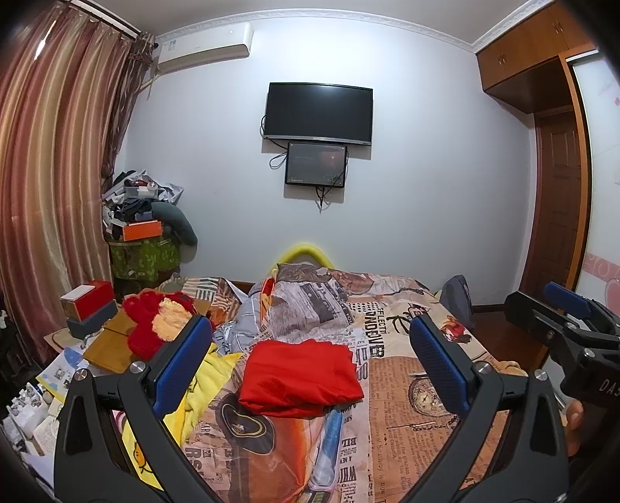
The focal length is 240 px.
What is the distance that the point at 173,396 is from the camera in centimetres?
7.0

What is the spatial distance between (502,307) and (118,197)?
351.1 cm

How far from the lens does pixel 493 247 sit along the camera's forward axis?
5.431 ft

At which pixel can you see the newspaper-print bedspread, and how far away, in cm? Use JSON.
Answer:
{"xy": [407, 372], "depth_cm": 48.1}

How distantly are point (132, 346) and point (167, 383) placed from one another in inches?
22.92

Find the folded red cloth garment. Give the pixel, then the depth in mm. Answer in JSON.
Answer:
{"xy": [300, 377], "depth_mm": 443}

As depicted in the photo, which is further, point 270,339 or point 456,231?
point 456,231

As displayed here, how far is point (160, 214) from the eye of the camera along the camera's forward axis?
134.3 cm

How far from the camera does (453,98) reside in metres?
1.371

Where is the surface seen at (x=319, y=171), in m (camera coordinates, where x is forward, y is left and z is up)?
(1.503, -0.061, 0.514)

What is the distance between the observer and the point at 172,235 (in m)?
1.557

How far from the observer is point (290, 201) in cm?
163.2

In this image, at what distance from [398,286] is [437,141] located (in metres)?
1.255

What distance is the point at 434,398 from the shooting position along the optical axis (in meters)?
0.388

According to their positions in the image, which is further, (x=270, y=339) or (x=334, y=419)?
(x=270, y=339)

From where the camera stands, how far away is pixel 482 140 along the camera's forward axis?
56.79 inches

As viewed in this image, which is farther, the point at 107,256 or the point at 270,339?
the point at 107,256

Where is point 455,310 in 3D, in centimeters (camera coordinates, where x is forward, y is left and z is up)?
(148.6, -108.2, -46.0)

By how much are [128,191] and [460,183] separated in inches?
98.11
